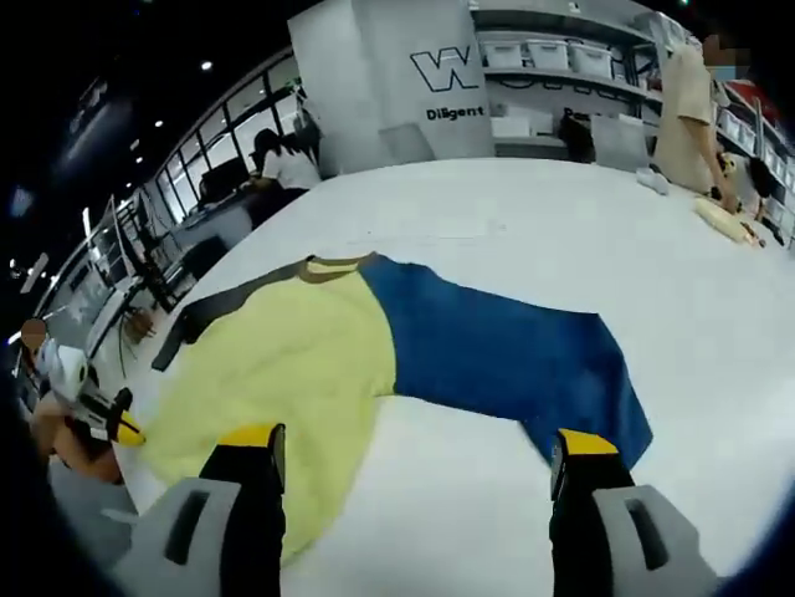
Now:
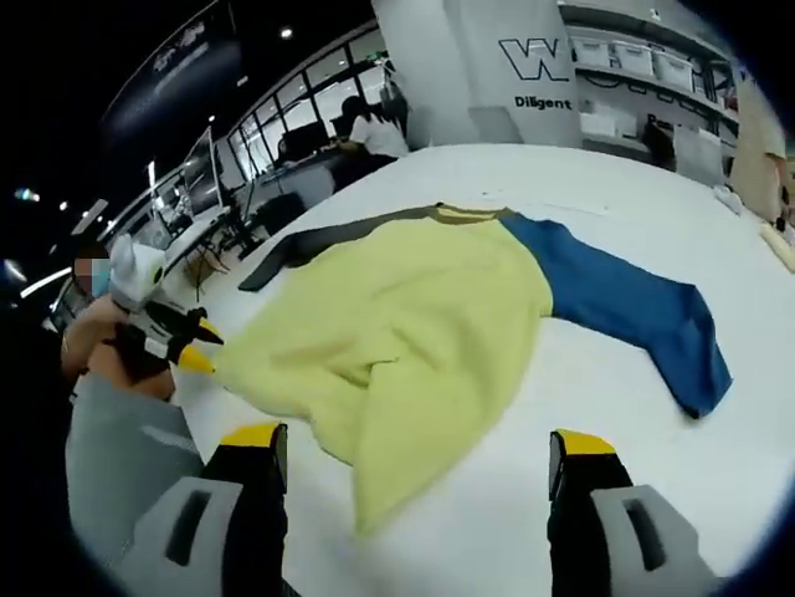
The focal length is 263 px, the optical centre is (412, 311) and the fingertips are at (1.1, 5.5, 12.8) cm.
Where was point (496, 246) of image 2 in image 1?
[349, 308]
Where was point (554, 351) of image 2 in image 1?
[393, 438]
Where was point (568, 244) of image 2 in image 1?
[428, 292]
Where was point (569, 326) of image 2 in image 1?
[415, 404]
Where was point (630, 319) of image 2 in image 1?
[498, 381]
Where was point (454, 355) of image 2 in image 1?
[298, 446]
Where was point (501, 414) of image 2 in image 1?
[332, 522]
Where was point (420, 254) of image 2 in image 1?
[281, 326]
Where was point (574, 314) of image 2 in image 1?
[421, 388]
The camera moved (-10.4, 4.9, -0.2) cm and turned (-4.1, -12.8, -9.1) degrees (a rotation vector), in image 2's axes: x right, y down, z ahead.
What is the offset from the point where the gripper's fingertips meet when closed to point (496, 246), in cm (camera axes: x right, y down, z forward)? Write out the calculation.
In image 1: (349, 308)
Lens distortion: too large to triangulate
Estimated depth ≈ 30.5 cm
Right of the camera ≈ 10.3 cm
Down from the camera ≈ -8.0 cm
Offset = (right, down, depth) - fingertips = (10.3, -8.0, 30.5) - (1.1, 5.5, 12.8) = (9.2, -13.5, 17.7) cm
Would closing now pinch that exact spot? no
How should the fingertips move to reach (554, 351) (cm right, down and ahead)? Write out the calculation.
In image 1: (393, 438)
Lens distortion: too large to triangulate
Estimated depth ≈ 19.1 cm
Right of the camera ≈ 11.6 cm
Down from the camera ≈ 3.2 cm
Offset = (right, down, depth) - fingertips = (11.6, 3.2, 19.1) - (1.1, 5.5, 12.8) = (10.5, -2.3, 6.3) cm
Would closing now pinch that exact spot? no
